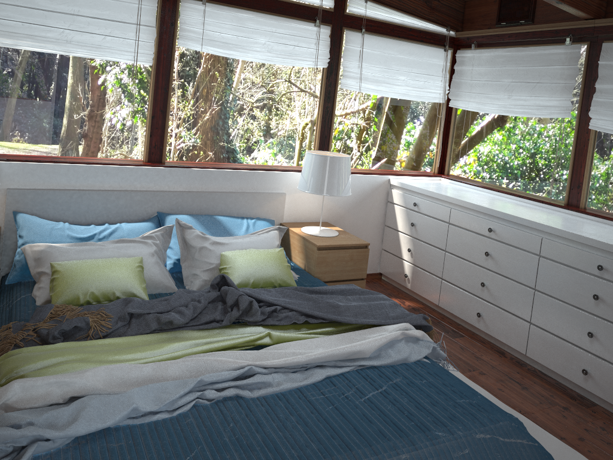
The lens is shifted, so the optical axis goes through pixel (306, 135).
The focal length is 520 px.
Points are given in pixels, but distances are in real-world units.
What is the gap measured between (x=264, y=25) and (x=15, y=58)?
1.69m

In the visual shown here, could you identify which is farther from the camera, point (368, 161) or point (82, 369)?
point (368, 161)

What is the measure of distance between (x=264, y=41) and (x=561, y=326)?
2.72 m

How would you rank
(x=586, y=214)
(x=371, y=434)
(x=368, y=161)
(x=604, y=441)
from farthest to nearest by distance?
(x=368, y=161)
(x=586, y=214)
(x=604, y=441)
(x=371, y=434)

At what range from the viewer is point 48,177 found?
326 cm

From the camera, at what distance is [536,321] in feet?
10.4

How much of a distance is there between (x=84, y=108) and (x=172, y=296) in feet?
5.12

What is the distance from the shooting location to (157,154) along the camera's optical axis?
12.1 feet

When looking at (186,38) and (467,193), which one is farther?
(467,193)

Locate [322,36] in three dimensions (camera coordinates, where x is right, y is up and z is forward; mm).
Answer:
(132, 789, 4194)

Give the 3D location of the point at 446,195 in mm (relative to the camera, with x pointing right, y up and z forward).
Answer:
(1049, -451, 3902)

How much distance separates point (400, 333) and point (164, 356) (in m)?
1.08

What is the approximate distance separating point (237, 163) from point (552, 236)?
2.22 m

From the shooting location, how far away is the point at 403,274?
4269mm

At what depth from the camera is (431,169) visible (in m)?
4.92

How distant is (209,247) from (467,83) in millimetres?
2738

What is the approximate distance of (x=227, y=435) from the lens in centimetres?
178

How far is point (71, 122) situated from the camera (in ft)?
11.2

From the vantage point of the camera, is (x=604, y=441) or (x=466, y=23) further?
(x=466, y=23)

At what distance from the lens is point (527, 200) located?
3976mm

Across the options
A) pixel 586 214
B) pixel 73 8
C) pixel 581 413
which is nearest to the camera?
pixel 581 413

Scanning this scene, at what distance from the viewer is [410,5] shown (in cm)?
464

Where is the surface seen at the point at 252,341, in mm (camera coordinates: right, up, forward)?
(-243, -932, 2366)
